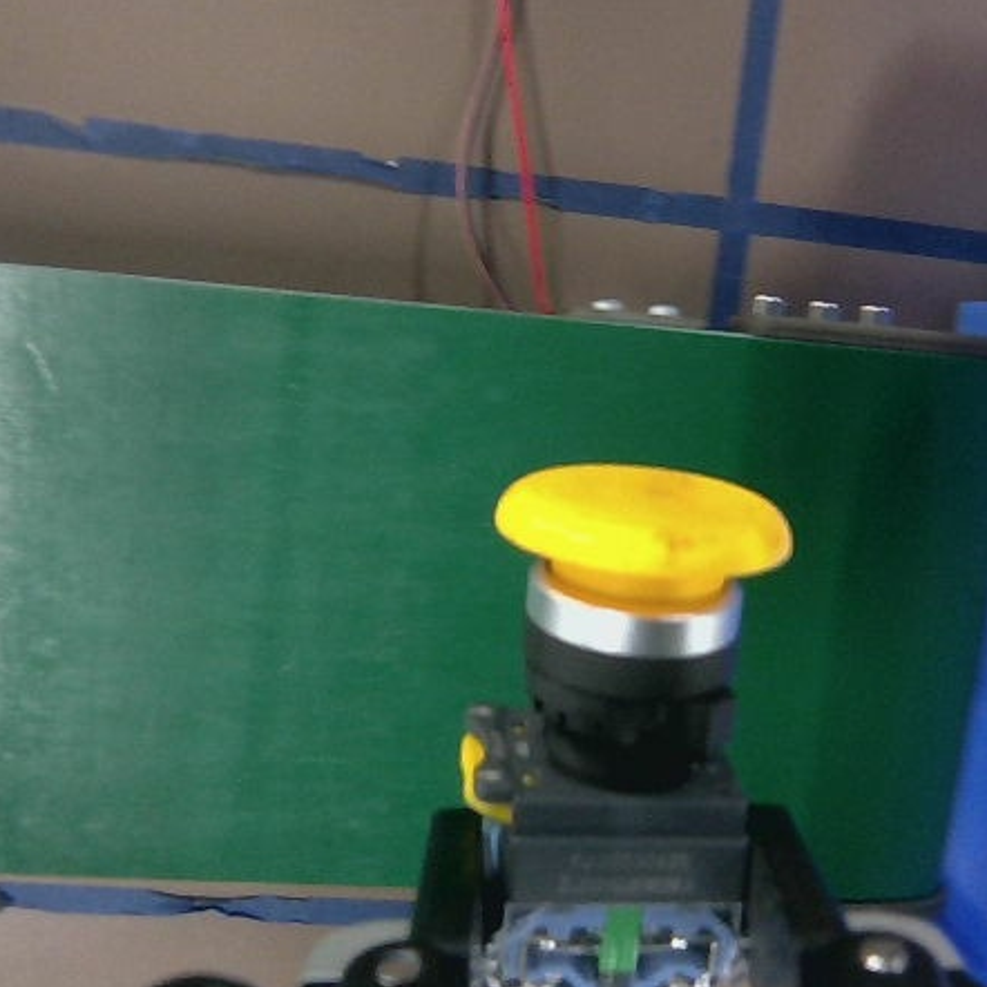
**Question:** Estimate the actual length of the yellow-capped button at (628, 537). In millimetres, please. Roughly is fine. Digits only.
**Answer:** 41

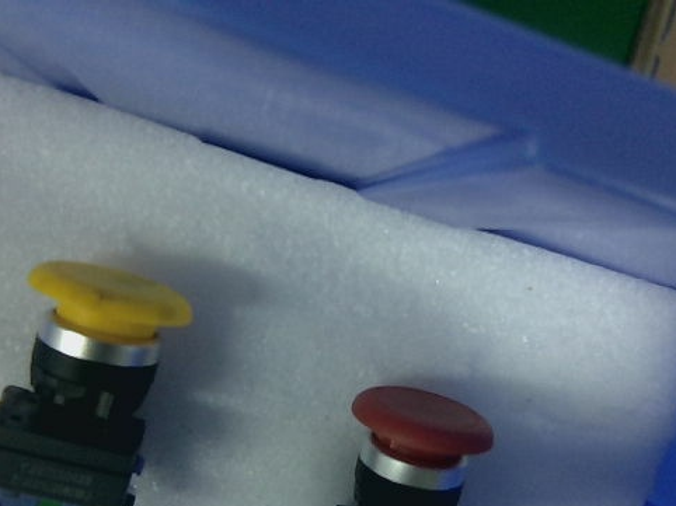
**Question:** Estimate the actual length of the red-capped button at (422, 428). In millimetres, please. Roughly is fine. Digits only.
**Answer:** 38

